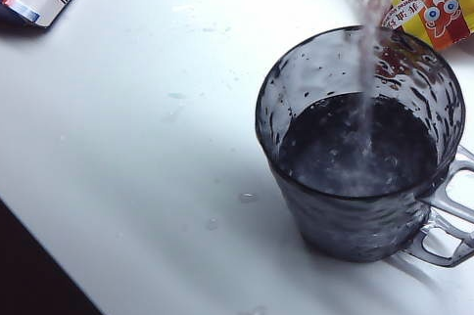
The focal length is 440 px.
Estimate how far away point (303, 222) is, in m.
0.209
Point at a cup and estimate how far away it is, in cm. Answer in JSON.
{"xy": [349, 226], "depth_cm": 18.0}
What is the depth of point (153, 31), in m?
0.335
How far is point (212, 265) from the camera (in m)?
0.247
